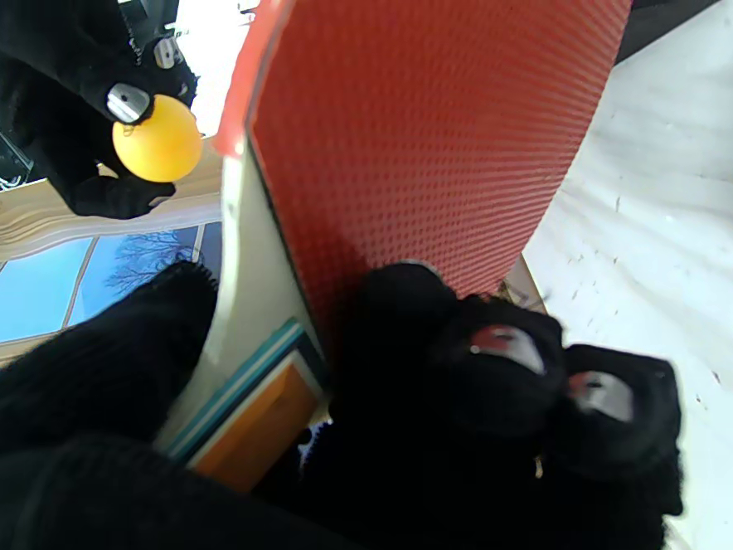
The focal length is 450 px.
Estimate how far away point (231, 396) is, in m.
0.07
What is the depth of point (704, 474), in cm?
27.8
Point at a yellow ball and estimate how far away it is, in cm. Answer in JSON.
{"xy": [160, 143], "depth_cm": 21.5}
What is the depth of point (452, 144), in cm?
10.5
